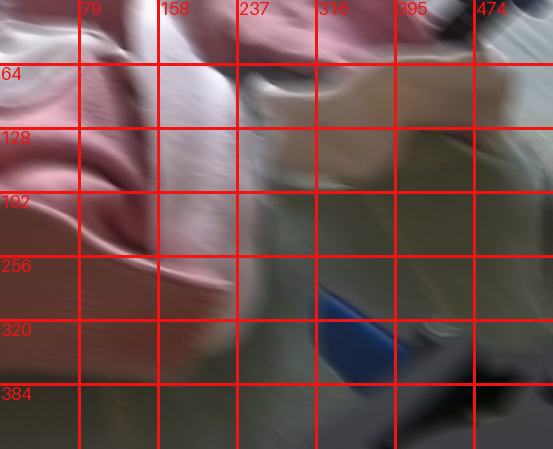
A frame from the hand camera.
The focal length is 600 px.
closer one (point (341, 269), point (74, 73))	Point (74, 73)
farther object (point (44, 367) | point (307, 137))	Point (307, 137)
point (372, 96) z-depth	0.301 m
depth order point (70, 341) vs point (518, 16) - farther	Point (518, 16)
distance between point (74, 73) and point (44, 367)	0.125 m
